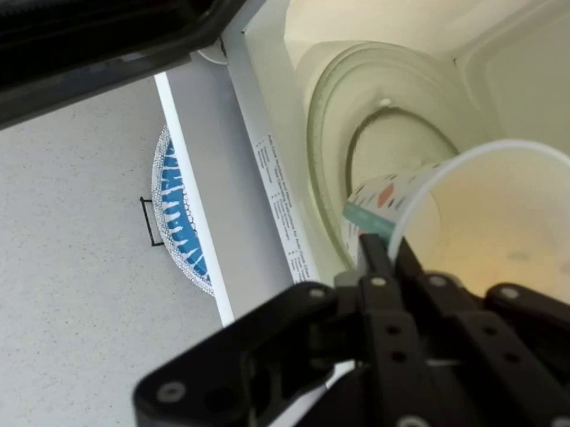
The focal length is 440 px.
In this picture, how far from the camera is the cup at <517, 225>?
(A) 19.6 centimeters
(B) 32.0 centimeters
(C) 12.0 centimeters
(A)
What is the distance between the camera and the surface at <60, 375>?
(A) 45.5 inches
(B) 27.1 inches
(B)
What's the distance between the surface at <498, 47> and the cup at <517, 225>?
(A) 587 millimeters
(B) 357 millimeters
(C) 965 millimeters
(B)
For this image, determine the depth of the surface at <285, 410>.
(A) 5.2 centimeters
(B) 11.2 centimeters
(B)
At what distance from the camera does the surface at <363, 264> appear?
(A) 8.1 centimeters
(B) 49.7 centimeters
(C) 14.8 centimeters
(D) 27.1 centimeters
(C)
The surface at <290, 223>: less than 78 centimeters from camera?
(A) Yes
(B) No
(A)
